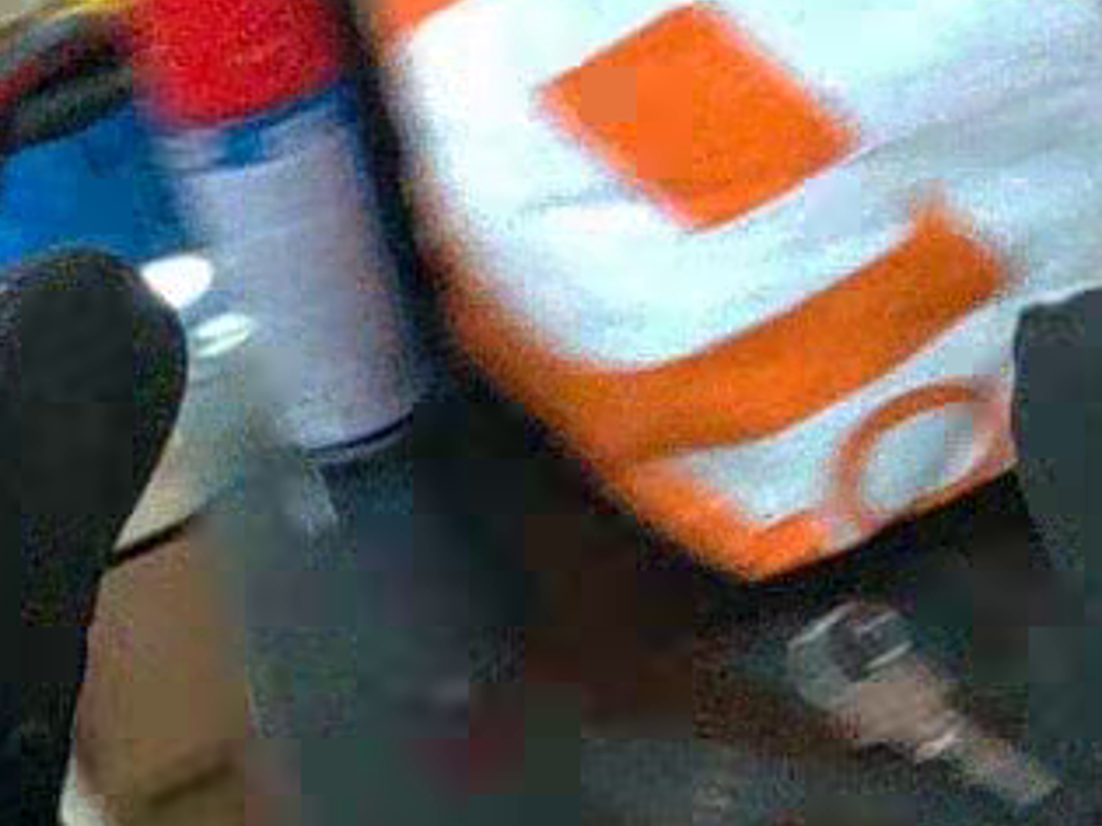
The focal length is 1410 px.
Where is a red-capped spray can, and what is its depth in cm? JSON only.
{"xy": [239, 40], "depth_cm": 44.2}
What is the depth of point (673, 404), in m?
0.401
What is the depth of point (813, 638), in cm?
40.5
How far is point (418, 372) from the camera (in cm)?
53.0
